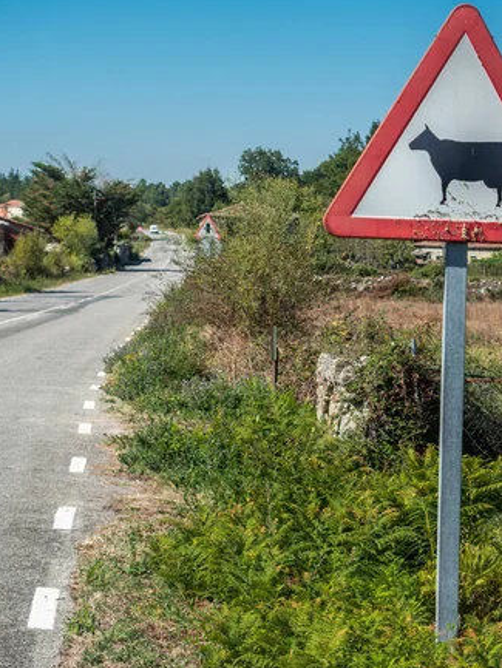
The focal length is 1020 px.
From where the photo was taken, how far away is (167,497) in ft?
24.4

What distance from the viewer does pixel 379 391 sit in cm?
683

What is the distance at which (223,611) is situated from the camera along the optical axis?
15.3 ft

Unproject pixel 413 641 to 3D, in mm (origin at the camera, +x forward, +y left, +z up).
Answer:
(3790, -598, -1132)

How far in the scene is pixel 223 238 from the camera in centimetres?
1439

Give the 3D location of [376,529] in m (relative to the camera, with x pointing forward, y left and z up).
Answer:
(5.18, -0.63, -0.99)

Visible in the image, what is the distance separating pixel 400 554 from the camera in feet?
17.2

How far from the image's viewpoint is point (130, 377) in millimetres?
12588

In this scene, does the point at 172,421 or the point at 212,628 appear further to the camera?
the point at 172,421

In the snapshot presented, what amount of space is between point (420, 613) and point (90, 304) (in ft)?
104

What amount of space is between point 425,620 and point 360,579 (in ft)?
1.82

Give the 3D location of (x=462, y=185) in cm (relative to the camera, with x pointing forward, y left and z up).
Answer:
(374, -78, 55)

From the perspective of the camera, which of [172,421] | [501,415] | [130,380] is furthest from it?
[130,380]

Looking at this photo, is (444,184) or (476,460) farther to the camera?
(476,460)

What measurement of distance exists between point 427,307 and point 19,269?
35.0 meters

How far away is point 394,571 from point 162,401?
6037mm

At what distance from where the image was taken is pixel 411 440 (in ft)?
22.1

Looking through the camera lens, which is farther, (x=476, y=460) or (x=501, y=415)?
(x=501, y=415)

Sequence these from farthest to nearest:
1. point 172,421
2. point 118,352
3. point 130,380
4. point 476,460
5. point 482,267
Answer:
point 482,267
point 118,352
point 130,380
point 172,421
point 476,460

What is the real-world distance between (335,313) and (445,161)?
8051 mm

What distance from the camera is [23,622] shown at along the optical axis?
5051 millimetres

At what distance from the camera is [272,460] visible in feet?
22.2

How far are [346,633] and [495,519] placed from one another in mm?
1942
